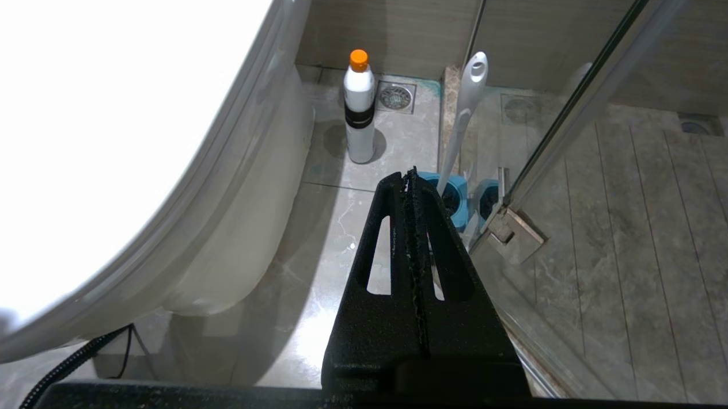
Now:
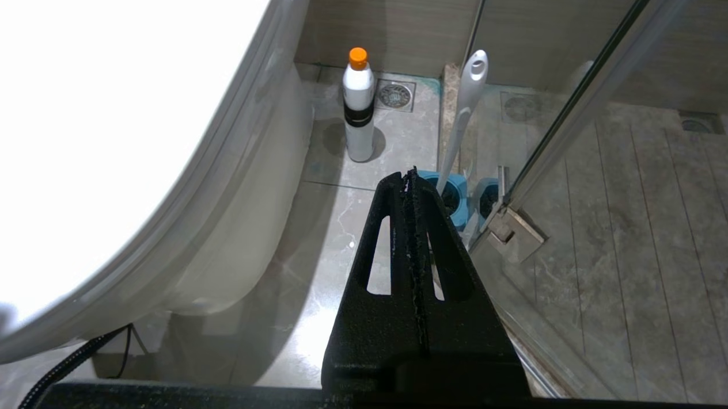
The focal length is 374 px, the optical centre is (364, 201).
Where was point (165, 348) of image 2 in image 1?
[165, 349]
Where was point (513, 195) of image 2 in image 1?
[513, 196]
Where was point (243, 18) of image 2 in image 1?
[245, 20]
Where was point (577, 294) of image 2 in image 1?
[577, 295]
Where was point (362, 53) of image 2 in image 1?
[363, 55]
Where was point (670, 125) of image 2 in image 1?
[670, 127]
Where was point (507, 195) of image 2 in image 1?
[507, 196]
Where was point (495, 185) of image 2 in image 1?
[495, 186]
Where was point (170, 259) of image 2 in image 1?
[171, 259]
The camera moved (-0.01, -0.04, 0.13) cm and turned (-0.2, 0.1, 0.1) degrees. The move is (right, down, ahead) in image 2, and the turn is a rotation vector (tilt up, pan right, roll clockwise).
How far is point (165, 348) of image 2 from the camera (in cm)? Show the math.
In image 1: (165, 349)
Lens distortion: small
Without the rotation = (165, 349) rotated by (0.2, -0.1, -0.1) degrees = (165, 348)
Shift in x = 165 - 165 = 0 px, too small to triangulate
Depth ≈ 66.9 cm
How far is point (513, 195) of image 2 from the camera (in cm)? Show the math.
In image 1: (513, 196)
Lens distortion: small
Without the rotation = (513, 196) rotated by (0.2, -0.1, -0.1) degrees = (512, 194)
Shift in x = 512 - 513 = -1 px, too small to triangulate
Depth ≈ 40.4 cm
